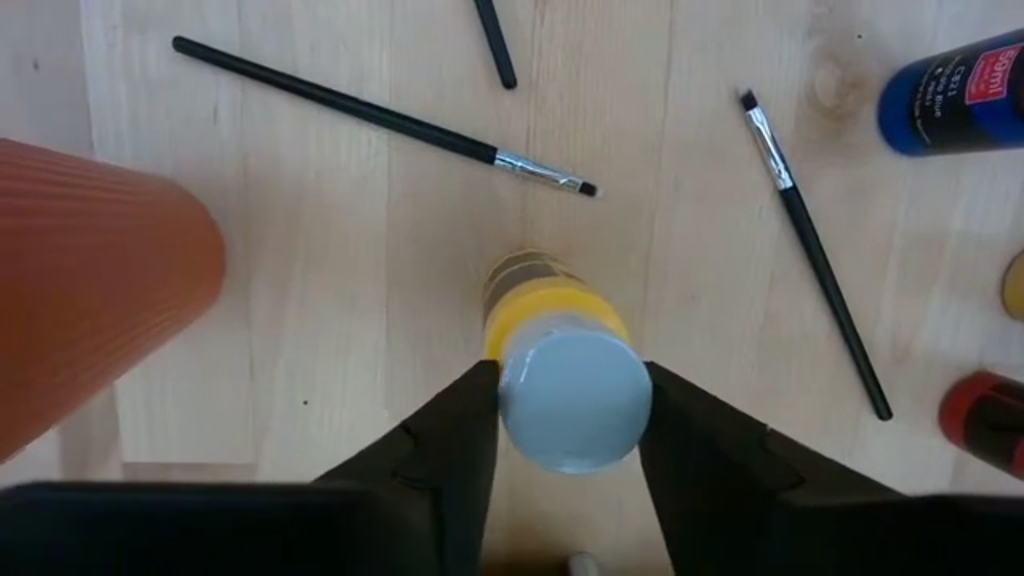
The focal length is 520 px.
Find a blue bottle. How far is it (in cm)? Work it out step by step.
Location: (951, 106)
Endpoints: (949, 51), (957, 150)
Span in the image = sqrt((957 - 949)^2 + (150 - 51)^2) = 99 px
Physical span: about 3.1 cm
Distance from the camera = focal length * physical span / span in the image = 520 * 3.1 / 99 = 16.3 cm
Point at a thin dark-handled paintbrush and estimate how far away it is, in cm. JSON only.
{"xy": [791, 197], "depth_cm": 18.4}
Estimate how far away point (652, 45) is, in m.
0.17
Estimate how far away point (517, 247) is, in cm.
18.3
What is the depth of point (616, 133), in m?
0.18
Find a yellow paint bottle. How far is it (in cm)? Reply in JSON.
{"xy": [573, 392], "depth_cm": 9.0}
